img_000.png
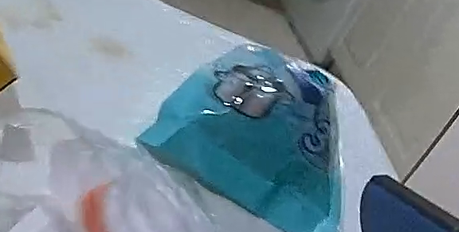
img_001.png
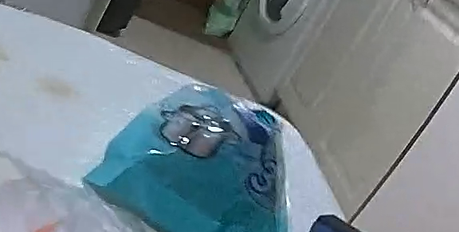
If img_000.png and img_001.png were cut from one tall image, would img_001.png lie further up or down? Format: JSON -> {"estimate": "up"}
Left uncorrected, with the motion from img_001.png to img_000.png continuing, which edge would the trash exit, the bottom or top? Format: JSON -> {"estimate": "top"}
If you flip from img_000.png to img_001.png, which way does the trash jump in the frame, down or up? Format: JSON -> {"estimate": "down"}
